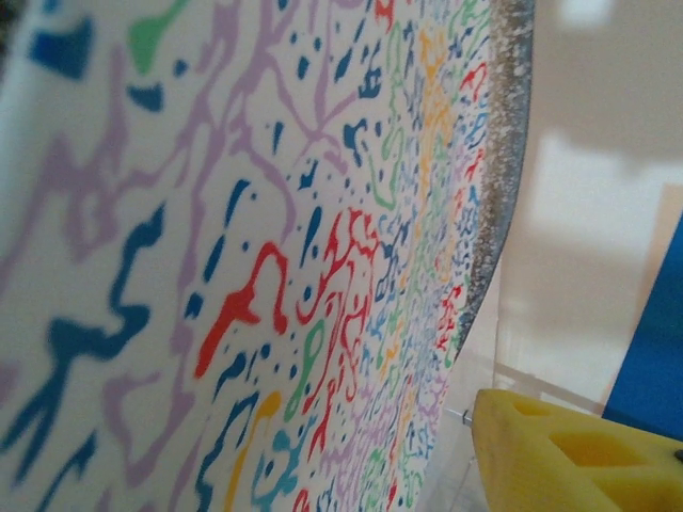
Which one's further back, the surface at x=432, y=490 or the surface at x=560, y=442? Tell me briefly.
The surface at x=432, y=490 is the farther one.

Could you check if the surface at x=495, y=280 is closer to the camera than 70 cm? (yes/no)
Yes.

What's the depth of the surface at x=534, y=353 in this frame? No need to be exact. Tell me briefly.
Around 50 cm.

Determine the distance from the surface at x=539, y=293 to the surface at x=655, y=285. No need to be exact. Tell me briefly.
Around 10 cm.

Please tell me the depth of the surface at x=618, y=79 as seen from the camera. No need to be exact. Tell me briefly.
Maybe 28 cm.

